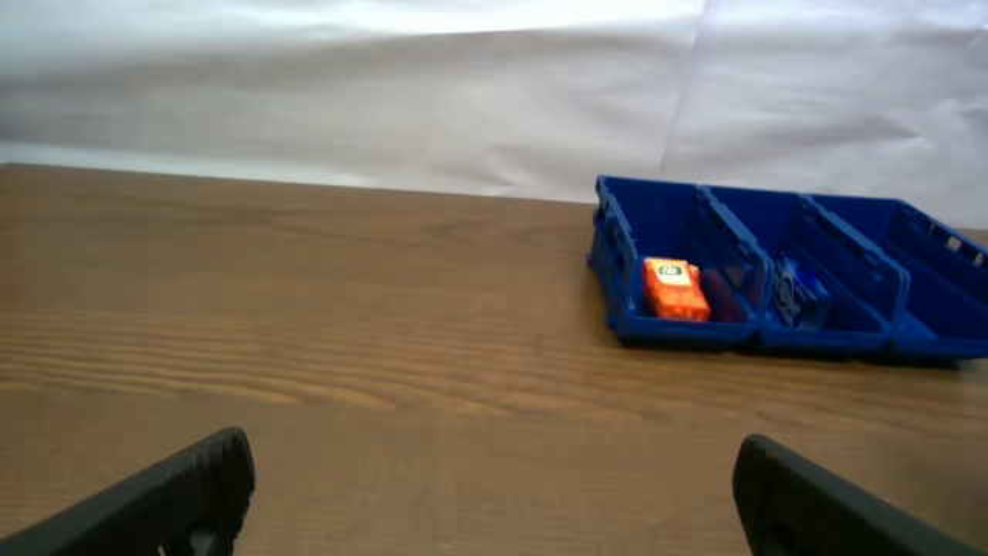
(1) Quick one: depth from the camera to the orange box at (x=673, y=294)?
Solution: about 375 mm
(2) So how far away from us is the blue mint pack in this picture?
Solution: about 395 mm
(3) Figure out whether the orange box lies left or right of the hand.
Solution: right
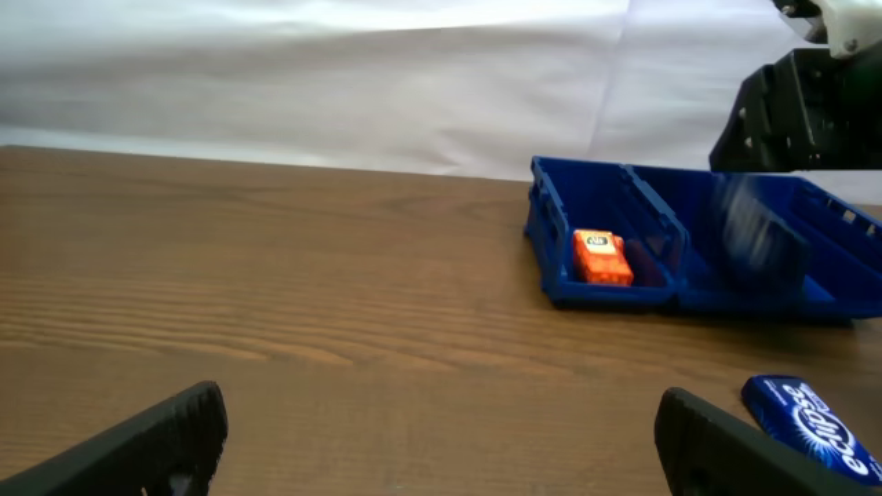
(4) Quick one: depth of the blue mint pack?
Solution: about 277 mm
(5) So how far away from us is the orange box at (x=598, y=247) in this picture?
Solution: about 389 mm
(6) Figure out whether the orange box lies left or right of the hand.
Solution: right
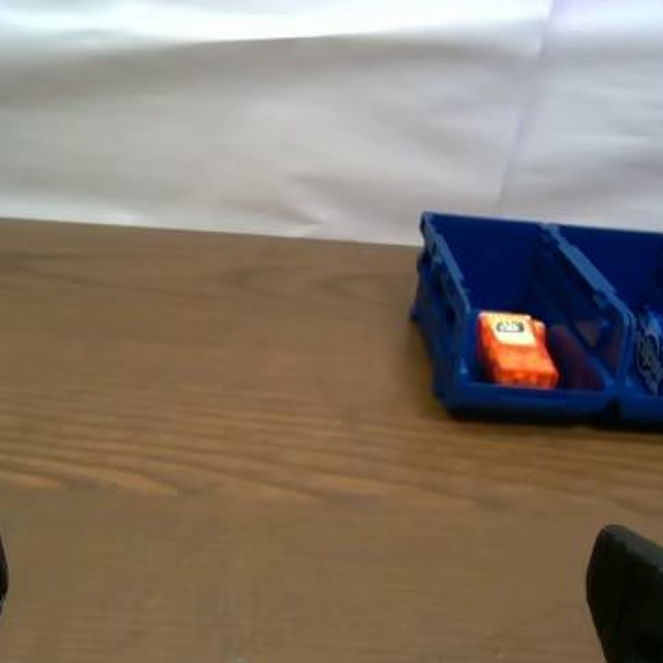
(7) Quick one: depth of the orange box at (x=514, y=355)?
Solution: about 375 mm
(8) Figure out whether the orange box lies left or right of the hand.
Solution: right
